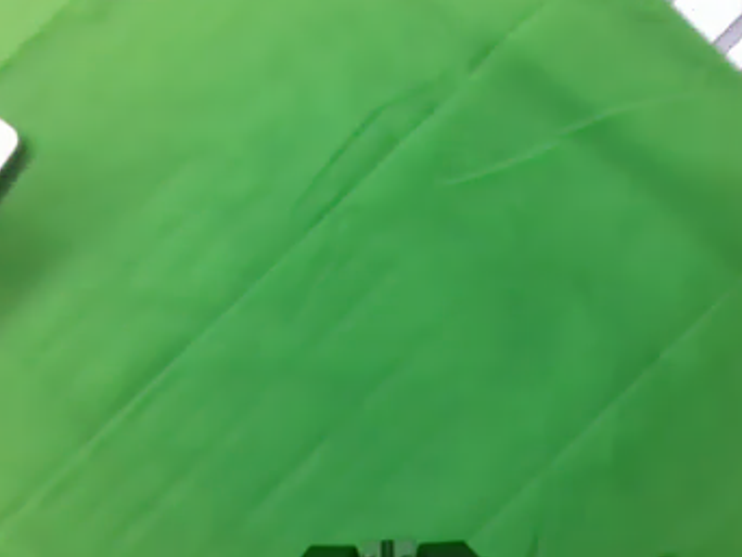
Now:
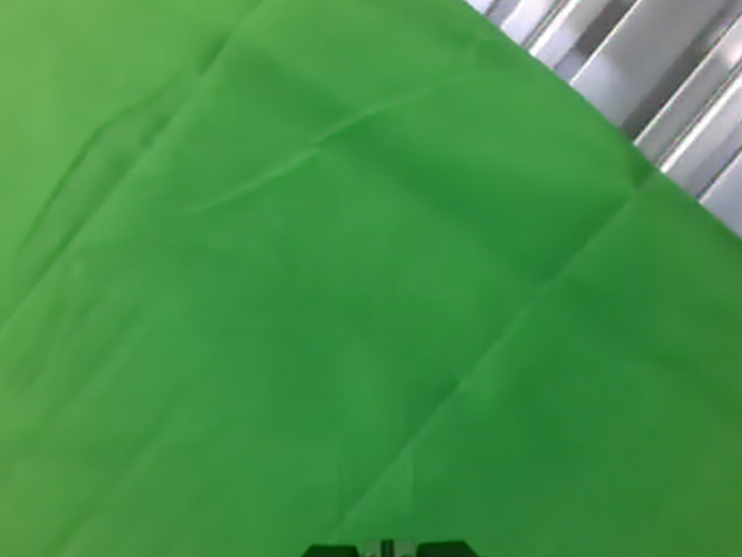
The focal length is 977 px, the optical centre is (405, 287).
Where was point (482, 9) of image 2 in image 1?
[711, 39]
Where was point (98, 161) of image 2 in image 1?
[374, 134]
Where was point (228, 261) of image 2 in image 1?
[473, 228]
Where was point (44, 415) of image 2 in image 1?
[297, 346]
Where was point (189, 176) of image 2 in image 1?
[449, 154]
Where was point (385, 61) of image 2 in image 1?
[627, 74]
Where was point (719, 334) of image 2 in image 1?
out of view
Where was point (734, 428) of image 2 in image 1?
out of view
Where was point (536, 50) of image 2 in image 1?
out of view
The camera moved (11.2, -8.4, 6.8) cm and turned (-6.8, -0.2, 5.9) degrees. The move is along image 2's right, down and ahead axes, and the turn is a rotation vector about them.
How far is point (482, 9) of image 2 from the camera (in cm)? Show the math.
In image 1: (711, 39)
Lens distortion: small
Without the rotation = (711, 39) rotated by (6.8, 0.2, -5.9) degrees = (693, -121)
Parallax in x = 693 − 482 = 211 px
Pixels from centre = 693 − 405 = 288 px
Depth = (focal length × move right − pixels from centre × move ahead) ÷ parallax = (977 × 11.2 − 288 × 6.8) ÷ 211 = (10942.4 − 1958.4) ÷ 211 = 8984 ÷ 211 = 42.6 cm
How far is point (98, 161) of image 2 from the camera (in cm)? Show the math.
In image 1: (374, 134)
Lens distortion: small
Without the rotation = (374, 134) rotated by (6.8, 0.2, -5.9) degrees = (355, 17)
Parallax in x = 355 − 98 = 257 px
Pixels from centre = 355 − 405 = -50 px
Depth = (focal length × move right − pixels from centre × move ahead) ÷ parallax = (977 × 11.2 − (-50) × 6.8) ÷ 257 = (10942.4 − (-340)) ÷ 257 = 11282.4 ÷ 257 = 43.9 cm
